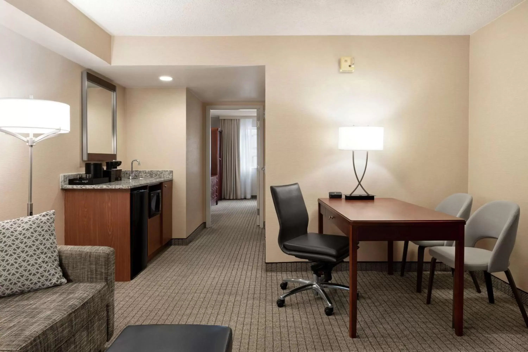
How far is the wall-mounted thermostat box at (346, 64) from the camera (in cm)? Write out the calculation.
Edges: (347, 56), (347, 72)
Physical size ≈ 15.7 cm
Size in the image = 72 - 56 = 16 px
Focal length ≈ 340 px
Distance = focal length · physical size / size in the image = 340 · 15.7 / 16 = 333.6 cm
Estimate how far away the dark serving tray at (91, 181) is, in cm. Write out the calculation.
Edges: (68, 181), (108, 181)
Physical size ≈ 39.1 cm
Size in the image = 108 - 68 = 40 px
Distance = focal length · physical size / size in the image = 340 · 39.1 / 40 = 332.4 cm
